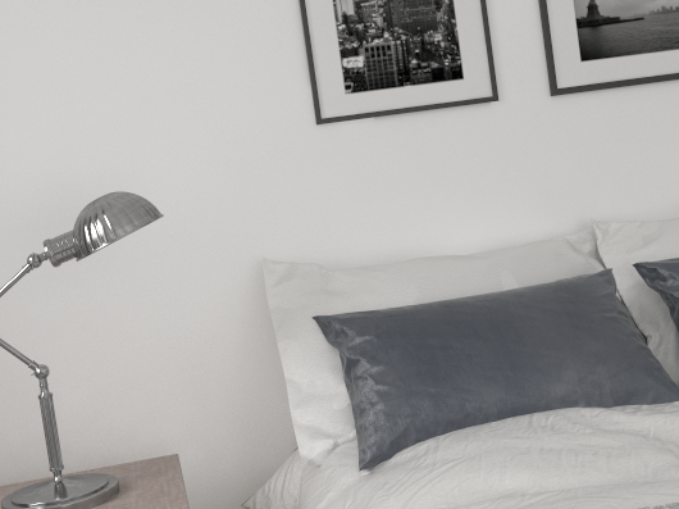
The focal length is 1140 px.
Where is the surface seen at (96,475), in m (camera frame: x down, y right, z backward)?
(0.53, -0.58, -2.76)

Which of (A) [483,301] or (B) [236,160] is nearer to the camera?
(A) [483,301]

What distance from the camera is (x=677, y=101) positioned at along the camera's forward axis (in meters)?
3.43

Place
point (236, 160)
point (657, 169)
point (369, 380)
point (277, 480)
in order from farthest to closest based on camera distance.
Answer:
point (657, 169) > point (236, 160) > point (277, 480) > point (369, 380)

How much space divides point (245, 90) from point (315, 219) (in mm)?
416

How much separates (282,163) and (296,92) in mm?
204

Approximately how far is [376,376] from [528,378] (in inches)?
14.1

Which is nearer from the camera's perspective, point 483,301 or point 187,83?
point 483,301

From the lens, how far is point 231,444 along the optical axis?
127 inches

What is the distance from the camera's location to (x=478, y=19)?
3.30 meters

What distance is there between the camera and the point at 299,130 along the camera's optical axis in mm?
3223

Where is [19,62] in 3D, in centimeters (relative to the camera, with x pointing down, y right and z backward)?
(-52, -86, -307)

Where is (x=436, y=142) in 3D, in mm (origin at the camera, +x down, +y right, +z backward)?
(-325, 282, -3300)

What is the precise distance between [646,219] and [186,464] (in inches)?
60.8

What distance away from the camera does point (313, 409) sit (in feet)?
9.24

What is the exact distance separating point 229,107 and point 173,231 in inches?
15.0

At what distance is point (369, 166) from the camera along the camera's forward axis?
3266mm

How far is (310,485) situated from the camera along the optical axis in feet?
8.91

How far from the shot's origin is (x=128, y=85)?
313 cm

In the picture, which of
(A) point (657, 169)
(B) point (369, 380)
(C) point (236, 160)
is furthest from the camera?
(A) point (657, 169)

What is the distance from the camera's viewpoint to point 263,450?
3250 millimetres

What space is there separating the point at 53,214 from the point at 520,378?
4.42ft

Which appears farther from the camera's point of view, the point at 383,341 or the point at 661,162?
the point at 661,162
